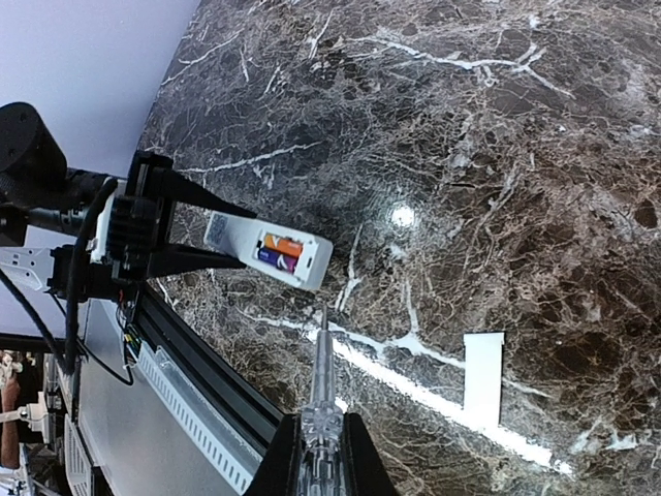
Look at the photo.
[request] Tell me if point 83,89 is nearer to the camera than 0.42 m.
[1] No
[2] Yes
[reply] 1
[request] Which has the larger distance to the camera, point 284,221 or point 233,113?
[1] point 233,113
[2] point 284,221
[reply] 1
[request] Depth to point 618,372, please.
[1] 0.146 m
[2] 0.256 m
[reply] 1
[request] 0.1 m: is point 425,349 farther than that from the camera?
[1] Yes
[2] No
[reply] 1
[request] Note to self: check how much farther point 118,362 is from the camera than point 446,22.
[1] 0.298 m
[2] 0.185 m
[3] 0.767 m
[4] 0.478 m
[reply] 1
